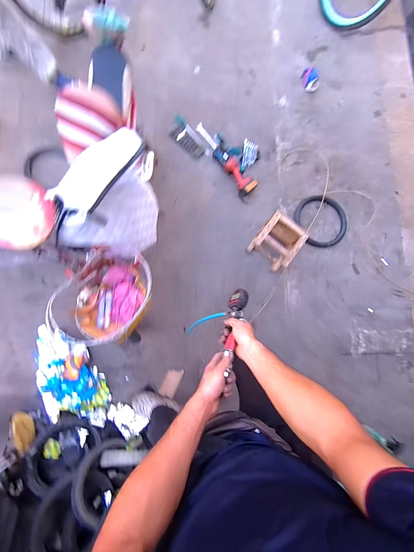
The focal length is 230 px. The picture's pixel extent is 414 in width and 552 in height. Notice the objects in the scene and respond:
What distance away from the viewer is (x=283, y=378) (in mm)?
476

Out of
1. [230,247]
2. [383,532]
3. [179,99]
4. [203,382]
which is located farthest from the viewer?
[179,99]

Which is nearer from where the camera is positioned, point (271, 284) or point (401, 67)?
point (271, 284)

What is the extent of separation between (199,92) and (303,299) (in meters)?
1.699

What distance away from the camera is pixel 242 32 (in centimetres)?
181.7

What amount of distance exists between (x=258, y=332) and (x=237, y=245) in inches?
22.85

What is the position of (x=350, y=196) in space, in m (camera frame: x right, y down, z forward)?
(1.050, -0.579, 1.668)

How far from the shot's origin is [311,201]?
5.253ft

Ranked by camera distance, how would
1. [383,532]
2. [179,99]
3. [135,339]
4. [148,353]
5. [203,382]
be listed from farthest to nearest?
1. [179,99]
2. [148,353]
3. [135,339]
4. [203,382]
5. [383,532]

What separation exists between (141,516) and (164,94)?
2.125 metres

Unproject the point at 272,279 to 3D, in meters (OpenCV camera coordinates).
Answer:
(0.440, 0.023, 1.525)

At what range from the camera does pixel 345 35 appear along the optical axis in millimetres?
1847

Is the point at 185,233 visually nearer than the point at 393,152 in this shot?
Yes

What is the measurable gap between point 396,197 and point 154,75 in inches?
77.64

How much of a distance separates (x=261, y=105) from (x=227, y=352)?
1908mm

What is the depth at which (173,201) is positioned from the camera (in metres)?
1.555

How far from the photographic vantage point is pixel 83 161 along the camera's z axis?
508mm

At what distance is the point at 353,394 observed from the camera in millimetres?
1539

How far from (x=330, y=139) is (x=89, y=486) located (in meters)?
2.599

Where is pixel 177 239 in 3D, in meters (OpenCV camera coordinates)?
(-0.178, -0.219, 1.380)

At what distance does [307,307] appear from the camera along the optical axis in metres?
1.539

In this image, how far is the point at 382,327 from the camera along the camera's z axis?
1.592 m
